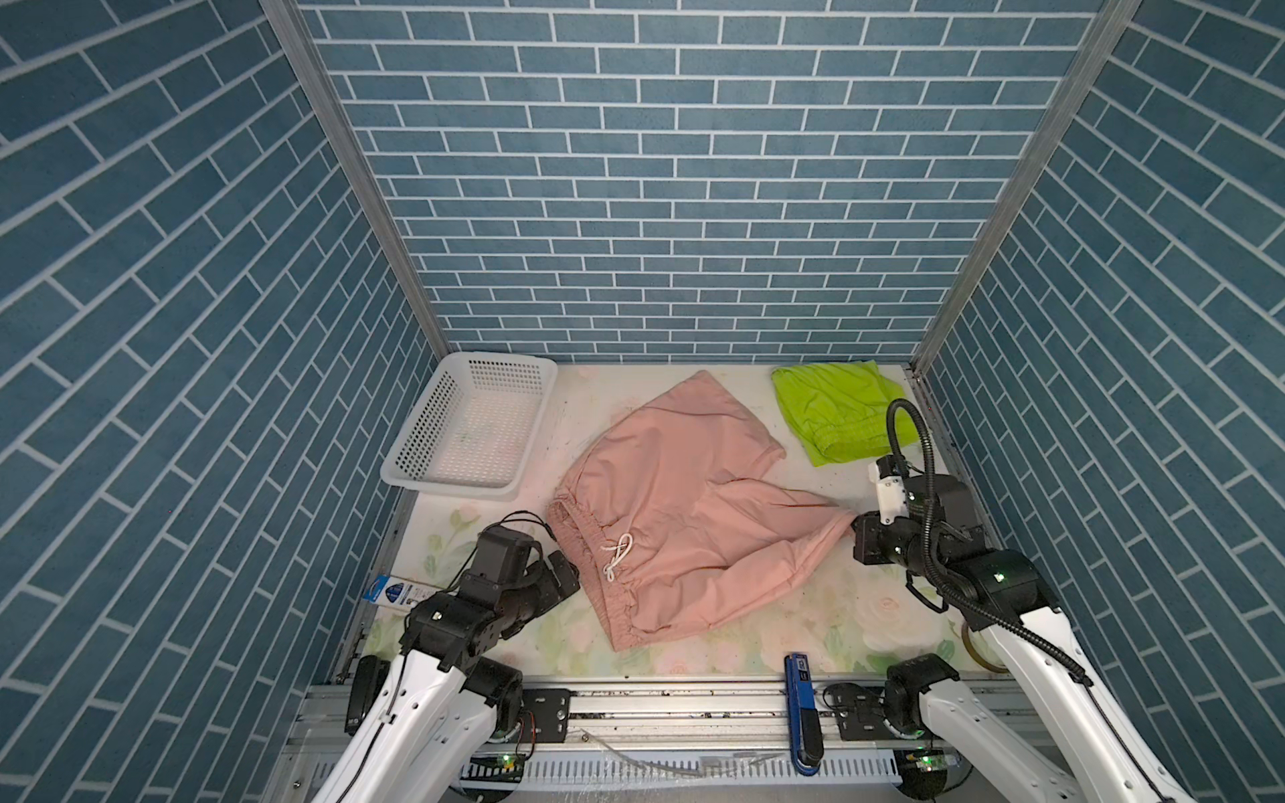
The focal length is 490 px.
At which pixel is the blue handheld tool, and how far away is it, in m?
(798, 668), 0.765 m
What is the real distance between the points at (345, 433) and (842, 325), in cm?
107.0
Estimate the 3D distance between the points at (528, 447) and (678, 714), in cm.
53.3
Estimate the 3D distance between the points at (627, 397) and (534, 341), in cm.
28.6
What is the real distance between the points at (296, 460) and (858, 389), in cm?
109.2
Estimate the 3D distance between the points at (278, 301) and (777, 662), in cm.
94.8
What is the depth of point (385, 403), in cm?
100.7
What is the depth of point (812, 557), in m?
0.786
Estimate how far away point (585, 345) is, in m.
1.250
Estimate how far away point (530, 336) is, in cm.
123.1
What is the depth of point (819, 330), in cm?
120.8
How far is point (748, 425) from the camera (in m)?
1.111
